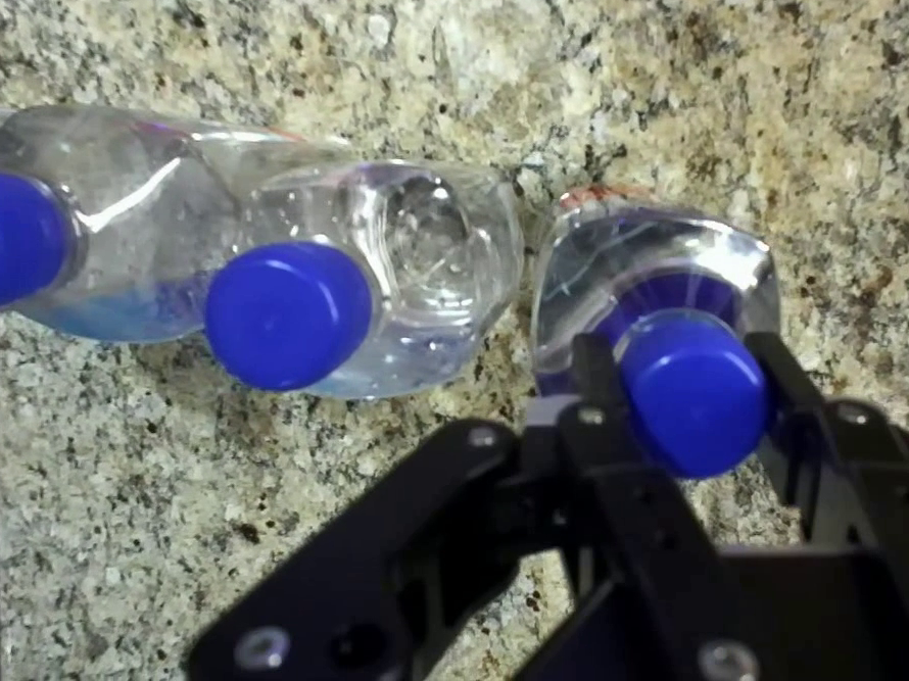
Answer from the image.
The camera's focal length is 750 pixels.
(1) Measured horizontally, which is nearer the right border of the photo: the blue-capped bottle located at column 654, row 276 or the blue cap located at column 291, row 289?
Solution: the blue-capped bottle
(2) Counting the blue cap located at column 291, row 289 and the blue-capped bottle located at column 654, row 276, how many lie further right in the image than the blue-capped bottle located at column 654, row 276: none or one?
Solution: none
